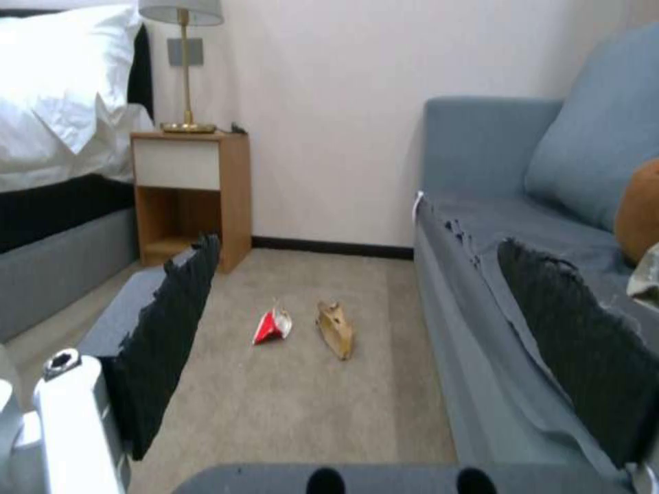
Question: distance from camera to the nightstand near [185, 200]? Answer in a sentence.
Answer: The distance between the camera and the nightstand near [185, 200] comes out to 1.66 m.

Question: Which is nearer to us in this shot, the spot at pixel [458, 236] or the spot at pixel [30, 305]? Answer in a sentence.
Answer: Of the two, the spot at pixel [458, 236] and the spot at pixel [30, 305], the one nearest the camera is the spot at pixel [458, 236].

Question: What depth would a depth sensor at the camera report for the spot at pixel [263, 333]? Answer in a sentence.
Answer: The spot at pixel [263, 333] appears at a camera distance of 1.03 m.

